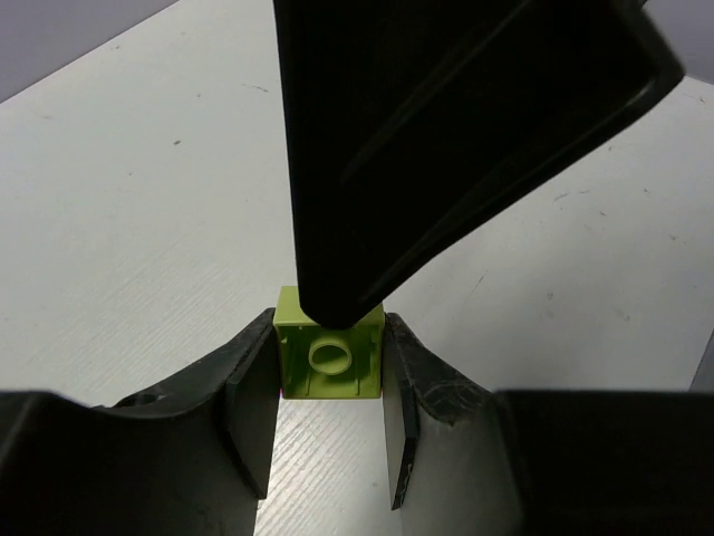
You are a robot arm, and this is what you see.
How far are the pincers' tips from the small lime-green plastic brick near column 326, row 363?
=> 2.1 cm
